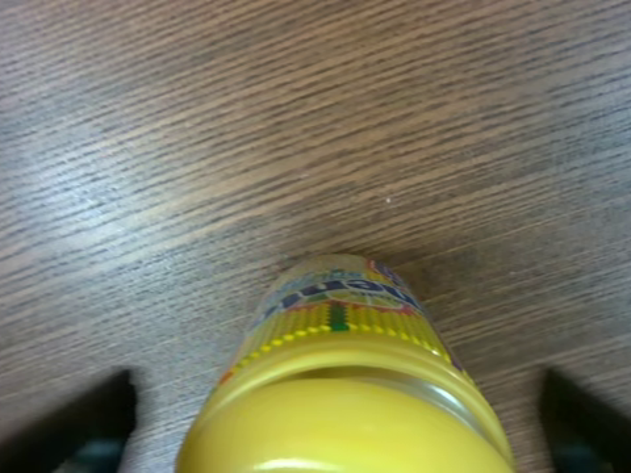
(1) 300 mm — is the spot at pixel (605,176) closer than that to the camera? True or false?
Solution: True.
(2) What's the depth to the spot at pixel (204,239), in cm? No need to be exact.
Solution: 15 cm.
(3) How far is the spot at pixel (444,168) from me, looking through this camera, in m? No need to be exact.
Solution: 0.14 m.
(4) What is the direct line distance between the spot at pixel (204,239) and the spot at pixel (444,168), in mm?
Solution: 84 mm.
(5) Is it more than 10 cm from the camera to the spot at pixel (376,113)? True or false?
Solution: True.
